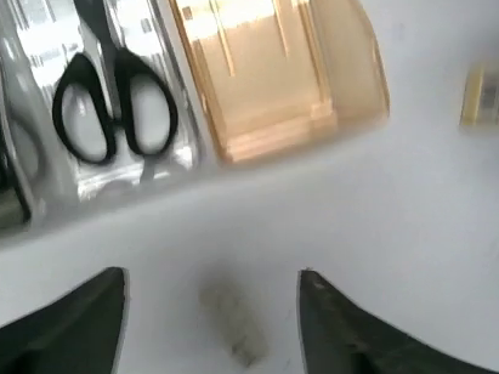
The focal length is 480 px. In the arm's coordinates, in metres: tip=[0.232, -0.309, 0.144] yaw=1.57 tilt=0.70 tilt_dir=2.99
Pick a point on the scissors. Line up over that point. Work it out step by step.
Scissors: pixel (124, 67)
Where the gripper would land: (191, 211)
Error right in the picture: about -0.033 m
Error up in the picture: about 0.077 m
Picture right, in the arm's axes = (cos(yaw), sin(yaw)) = (cos(1.57), sin(1.57)) = (0.001, 1.000)
Picture up, in the arm's axes = (-sin(yaw), cos(yaw)) = (-1.000, 0.001)
Move = error right * picture right + error up * picture up = -0.033 * (0.001, 1.000) + 0.077 * (-1.000, 0.001) = (-0.077, -0.033) m
Goal = tip + move = (0.232, -0.309) + (-0.077, -0.033) = (0.155, -0.342) m
Distance to move = sqrt((-0.077)^2 + (-0.033)^2) = 0.084 m
Lined up to begin with (within 0.02 m)? 0.084 >= 0.02, so no
